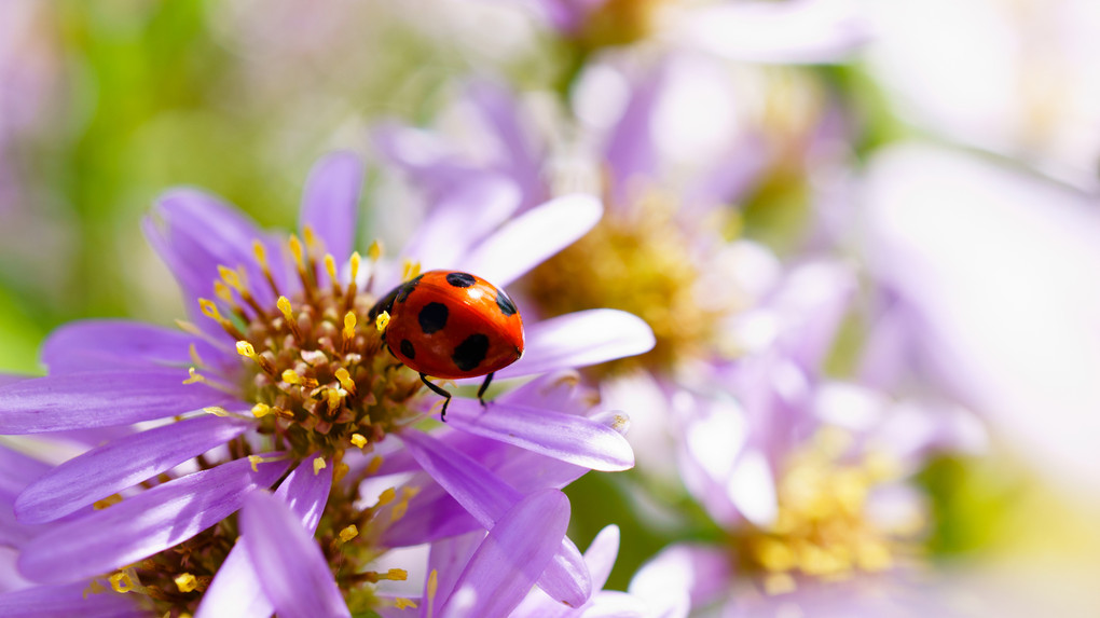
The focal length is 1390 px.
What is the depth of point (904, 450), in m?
0.079
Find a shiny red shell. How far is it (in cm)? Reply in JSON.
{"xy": [451, 326], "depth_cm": 5.9}
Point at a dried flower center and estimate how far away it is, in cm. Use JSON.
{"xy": [315, 356], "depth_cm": 6.4}
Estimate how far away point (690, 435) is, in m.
0.067
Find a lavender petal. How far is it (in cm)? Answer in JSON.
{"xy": [145, 522], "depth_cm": 5.3}
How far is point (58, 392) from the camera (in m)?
0.056
